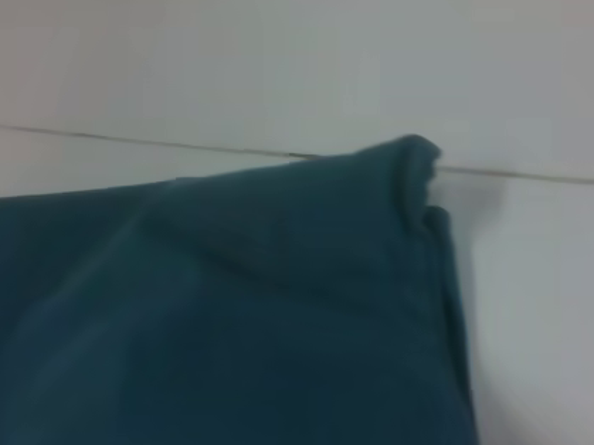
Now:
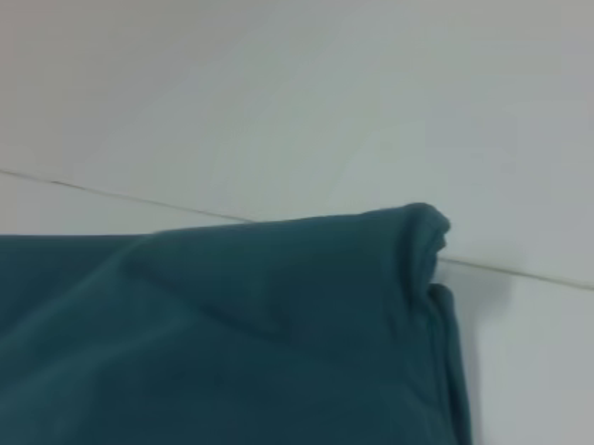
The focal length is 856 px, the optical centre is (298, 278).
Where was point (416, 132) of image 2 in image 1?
[405, 38]
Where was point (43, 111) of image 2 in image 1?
[48, 60]
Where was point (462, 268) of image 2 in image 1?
[458, 176]
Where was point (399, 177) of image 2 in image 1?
[392, 90]
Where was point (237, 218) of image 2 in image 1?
[245, 153]
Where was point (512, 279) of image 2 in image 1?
[506, 182]
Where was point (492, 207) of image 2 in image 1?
[483, 111]
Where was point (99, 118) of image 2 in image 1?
[102, 61]
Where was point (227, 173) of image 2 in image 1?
[230, 106]
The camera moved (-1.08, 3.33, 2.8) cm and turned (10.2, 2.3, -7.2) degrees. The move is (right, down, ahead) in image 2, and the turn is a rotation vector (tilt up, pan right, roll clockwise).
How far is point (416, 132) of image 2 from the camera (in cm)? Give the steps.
Match in image 1: (405, 38)
Lens distortion: small
Without the rotation = (405, 38) rotated by (-10.2, -2.3, 7.2) degrees = (386, 209)
Shift in y = 209 − 132 = 77 px
Pixels from centre = 209 − 278 = -69 px
Depth = (focal length × move down − pixels from centre × move ahead) ÷ shift = (856 × 3.33 − (-69) × 2.8) ÷ 77 = (2850.48 − (-193.2)) ÷ 77 = 3043.68 ÷ 77 = 39.5 cm
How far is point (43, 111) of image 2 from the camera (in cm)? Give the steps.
Match in image 1: (48, 60)
Lens distortion: small
Without the rotation = (48, 60) rotated by (-10.2, -2.3, 7.2) degrees = (38, 184)
Shift in y = 184 − 111 = 73 px
Pixels from centre = 184 − 278 = -94 px
Depth = (focal length × move down − pixels from centre × move ahead) ÷ shift = (856 × 3.33 − (-94) × 2.8) ÷ 73 = (2850.48 − (-263.2)) ÷ 73 = 3113.68 ÷ 73 = 42.7 cm
